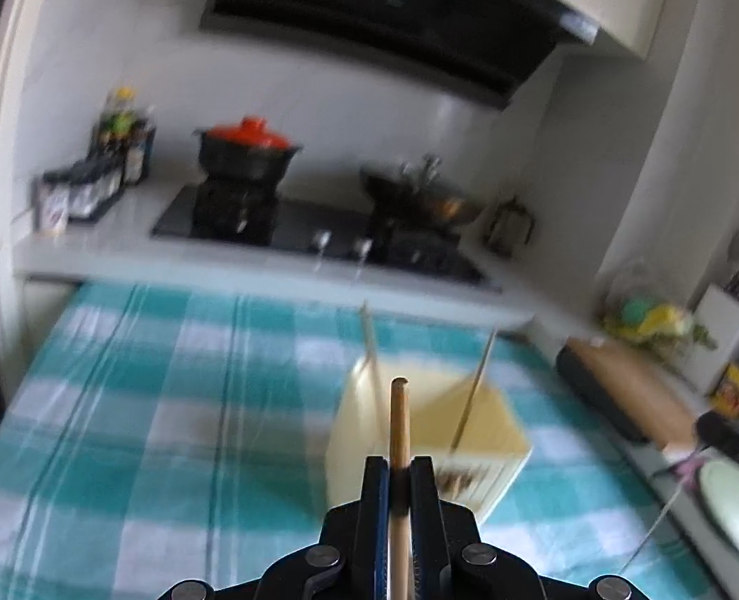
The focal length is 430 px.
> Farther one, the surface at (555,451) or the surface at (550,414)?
The surface at (550,414)
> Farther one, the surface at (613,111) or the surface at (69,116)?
The surface at (613,111)
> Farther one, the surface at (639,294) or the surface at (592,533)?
The surface at (639,294)
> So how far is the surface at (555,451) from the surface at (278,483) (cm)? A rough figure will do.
41 cm
